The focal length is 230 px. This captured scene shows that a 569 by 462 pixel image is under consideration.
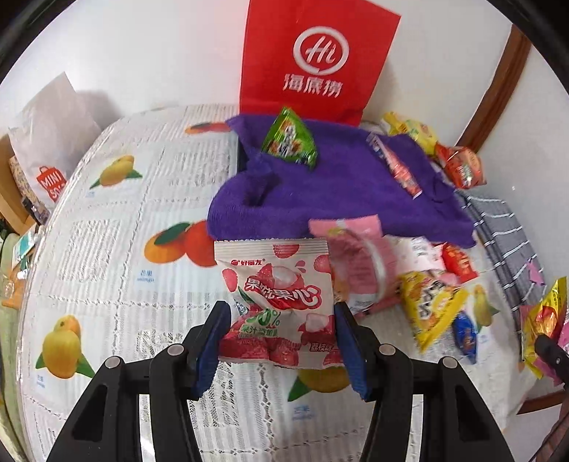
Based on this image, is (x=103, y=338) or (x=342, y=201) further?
(x=342, y=201)

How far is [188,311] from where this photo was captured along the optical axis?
162mm

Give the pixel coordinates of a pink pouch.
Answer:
[353, 258]

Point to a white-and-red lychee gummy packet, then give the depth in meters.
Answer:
(275, 288), 0.104 meters

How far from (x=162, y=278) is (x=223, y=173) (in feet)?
0.491

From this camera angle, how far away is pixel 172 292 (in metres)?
0.169

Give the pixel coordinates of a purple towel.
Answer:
(342, 192)

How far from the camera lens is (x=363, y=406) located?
0.131 m

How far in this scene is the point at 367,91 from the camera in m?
0.322

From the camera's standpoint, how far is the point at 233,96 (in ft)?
1.330

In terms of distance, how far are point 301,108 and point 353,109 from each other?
96mm

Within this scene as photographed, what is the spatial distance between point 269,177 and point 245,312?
0.168 meters

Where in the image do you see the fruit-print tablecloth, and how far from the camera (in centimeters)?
(113, 251), 17.9 centimeters

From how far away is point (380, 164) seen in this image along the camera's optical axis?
1.123 ft

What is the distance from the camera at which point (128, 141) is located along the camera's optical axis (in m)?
0.296

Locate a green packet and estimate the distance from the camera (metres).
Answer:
[290,138], 0.270 metres

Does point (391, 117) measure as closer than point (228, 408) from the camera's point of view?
No

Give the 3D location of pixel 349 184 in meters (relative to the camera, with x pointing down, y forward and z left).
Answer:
(-0.063, 0.290, -0.086)

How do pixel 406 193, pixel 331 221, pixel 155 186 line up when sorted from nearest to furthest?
pixel 331 221, pixel 155 186, pixel 406 193

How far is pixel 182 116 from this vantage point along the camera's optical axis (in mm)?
362

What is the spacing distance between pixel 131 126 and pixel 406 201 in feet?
1.637

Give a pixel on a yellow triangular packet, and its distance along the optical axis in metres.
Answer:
(428,302), 0.160 metres

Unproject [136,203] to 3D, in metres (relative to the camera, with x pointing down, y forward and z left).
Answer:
(-0.035, 0.219, 0.170)
